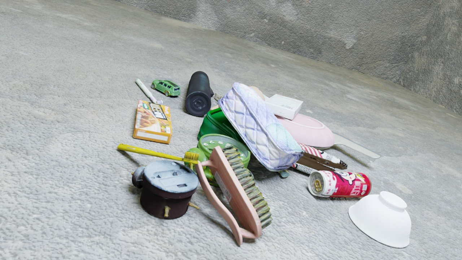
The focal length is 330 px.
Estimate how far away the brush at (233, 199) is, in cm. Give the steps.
Edge pixels: (212, 150), (260, 235)
True size across the line of sight ≈ 15.0 cm
Apparent size = √((260 - 212)² + (235 - 150)²) = 98 px
Distance = focal length × true size / apparent size = 330 × 15.0 / 98 = 50.5 cm
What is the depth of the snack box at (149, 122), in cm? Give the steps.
Edge pixels: (135, 120), (171, 126)
True size across the line of sight ≈ 8.2 cm
Apparent size = √((171 - 135)² + (126 - 120)²) = 36 px
Distance = focal length × true size / apparent size = 330 × 8.2 / 36 = 75.2 cm
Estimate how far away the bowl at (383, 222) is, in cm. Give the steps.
Edge pixels: (350, 218), (410, 219)
True size across the line of sight ≈ 11.4 cm
Apparent size = √((410 - 350)² + (219 - 218)²) = 60 px
Distance = focal length × true size / apparent size = 330 × 11.4 / 60 = 62.7 cm
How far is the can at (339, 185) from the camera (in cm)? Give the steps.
Edge pixels: (307, 183), (371, 184)
True size across the line of sight ≈ 13.3 cm
Apparent size = √((371 - 307)² + (184 - 183)²) = 64 px
Distance = focal length × true size / apparent size = 330 × 13.3 / 64 = 68.6 cm
